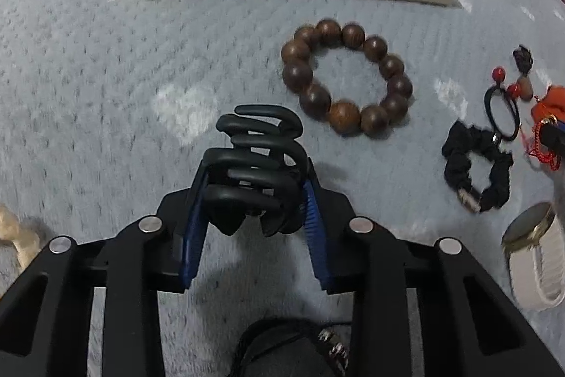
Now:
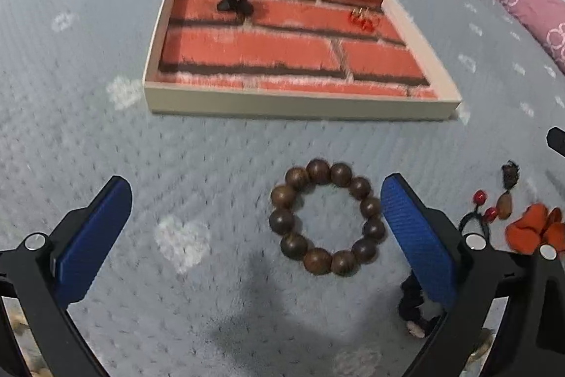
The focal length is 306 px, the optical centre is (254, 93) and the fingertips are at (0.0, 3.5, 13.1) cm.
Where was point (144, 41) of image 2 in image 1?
out of view
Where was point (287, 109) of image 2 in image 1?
out of view
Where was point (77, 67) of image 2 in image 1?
out of view
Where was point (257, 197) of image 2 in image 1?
[267, 59]
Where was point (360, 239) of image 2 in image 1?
[387, 96]
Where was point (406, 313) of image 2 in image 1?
[454, 180]
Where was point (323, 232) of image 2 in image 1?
[344, 91]
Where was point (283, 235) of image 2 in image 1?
[301, 90]
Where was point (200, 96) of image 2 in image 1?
out of view
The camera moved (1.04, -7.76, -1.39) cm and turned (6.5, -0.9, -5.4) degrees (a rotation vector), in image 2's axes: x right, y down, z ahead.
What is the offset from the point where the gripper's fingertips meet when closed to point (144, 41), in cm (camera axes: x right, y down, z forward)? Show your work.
Same point in image 1: out of view, so can't triangulate
Depth: about 32.2 cm
Right of the camera: about -12.3 cm
Down from the camera: about -5.8 cm
Offset = (right, down, depth) - fingertips = (-12.3, -5.8, 32.2) - (0.0, 3.5, 13.1) = (-12.3, -9.3, 19.1) cm
Between the fingers? no
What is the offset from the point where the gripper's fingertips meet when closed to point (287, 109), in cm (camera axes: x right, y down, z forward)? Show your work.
Same point in image 1: out of view, so can't triangulate
Depth: about 26.7 cm
Right of the camera = (x - centre x) * depth / focal length = (287 - 254) * 26.7 / 306 = 2.9 cm
Down from the camera = (y - centre y) * depth / focal length = (109 - 93) * 26.7 / 306 = 1.4 cm
Offset = (right, down, depth) - fingertips = (2.9, 1.4, 26.7) - (0.0, 3.5, 13.1) = (2.9, -2.1, 13.6) cm
Between the fingers? no
